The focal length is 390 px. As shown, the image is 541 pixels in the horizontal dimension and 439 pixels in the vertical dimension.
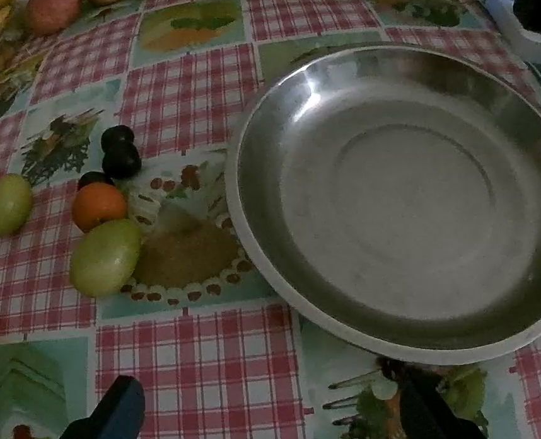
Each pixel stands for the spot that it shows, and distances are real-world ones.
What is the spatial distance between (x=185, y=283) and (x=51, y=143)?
0.207 meters

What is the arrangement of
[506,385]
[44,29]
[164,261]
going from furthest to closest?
[44,29], [164,261], [506,385]

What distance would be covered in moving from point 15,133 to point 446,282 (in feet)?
1.345

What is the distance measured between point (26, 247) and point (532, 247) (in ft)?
1.190

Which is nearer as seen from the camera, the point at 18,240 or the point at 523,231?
the point at 523,231

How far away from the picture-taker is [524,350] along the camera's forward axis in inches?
7.01

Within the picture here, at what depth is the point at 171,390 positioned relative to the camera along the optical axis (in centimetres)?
19.5

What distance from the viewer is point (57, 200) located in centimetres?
27.7

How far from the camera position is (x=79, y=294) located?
23.3cm

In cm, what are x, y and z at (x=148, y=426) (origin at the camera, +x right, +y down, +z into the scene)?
(-6.9, 11.3, 18.5)

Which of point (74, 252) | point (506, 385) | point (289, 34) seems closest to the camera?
point (506, 385)

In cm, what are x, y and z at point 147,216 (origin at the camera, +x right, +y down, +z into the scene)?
(-8.4, -0.3, 25.7)

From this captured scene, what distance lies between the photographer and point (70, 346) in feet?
0.707

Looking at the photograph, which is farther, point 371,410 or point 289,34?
point 289,34

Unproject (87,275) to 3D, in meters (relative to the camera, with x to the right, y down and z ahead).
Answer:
(-0.107, 0.030, 0.206)

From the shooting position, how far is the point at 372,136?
0.876ft

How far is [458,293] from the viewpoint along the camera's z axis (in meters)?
0.203

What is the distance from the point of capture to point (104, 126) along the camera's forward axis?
0.310 m

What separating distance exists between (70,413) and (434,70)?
35.2 centimetres

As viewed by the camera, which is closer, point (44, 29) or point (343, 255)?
point (343, 255)

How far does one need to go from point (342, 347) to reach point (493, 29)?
367 millimetres

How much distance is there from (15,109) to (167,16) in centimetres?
19.8

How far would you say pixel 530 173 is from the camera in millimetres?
231
